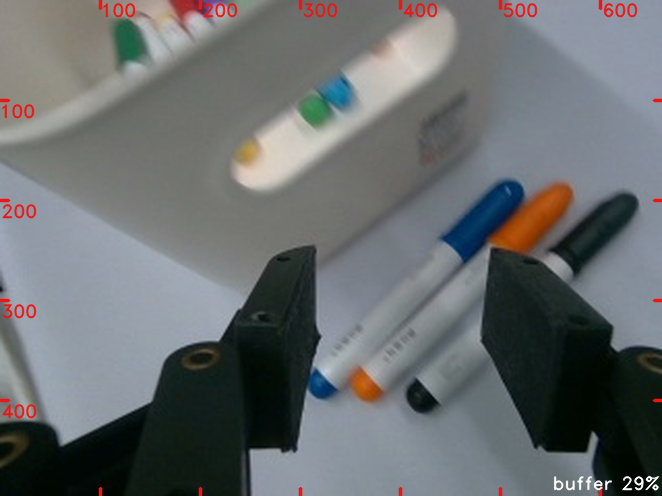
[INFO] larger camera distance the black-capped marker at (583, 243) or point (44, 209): point (44, 209)
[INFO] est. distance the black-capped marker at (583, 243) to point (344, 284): 111 millimetres
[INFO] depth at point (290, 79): 117 millimetres
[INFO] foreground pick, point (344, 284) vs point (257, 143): point (344, 284)
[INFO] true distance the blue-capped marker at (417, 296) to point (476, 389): 48 millimetres
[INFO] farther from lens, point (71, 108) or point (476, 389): point (476, 389)
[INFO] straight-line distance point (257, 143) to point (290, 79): 145 millimetres
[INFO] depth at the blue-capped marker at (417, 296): 200 millimetres
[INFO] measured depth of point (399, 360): 191 millimetres
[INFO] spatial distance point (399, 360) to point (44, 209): 238 millimetres
